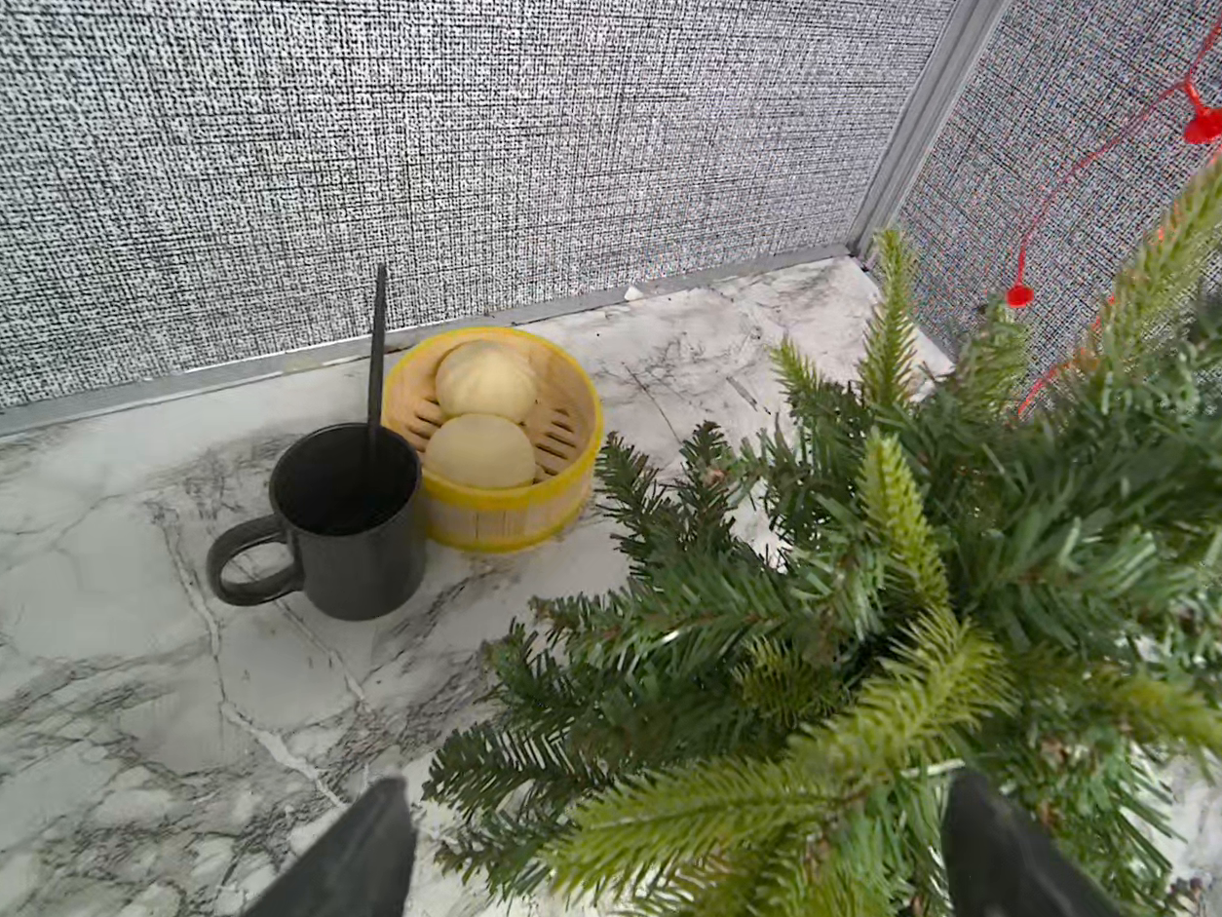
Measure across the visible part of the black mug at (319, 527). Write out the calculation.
Actual span: about 10.1 cm
Endpoints: (310, 600), (333, 426)
Apparent span = sqrt((333 - 310)^2 + (600 - 426)^2) = 176 px
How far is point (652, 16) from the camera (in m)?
0.54
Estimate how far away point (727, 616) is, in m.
0.23
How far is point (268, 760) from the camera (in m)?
0.36
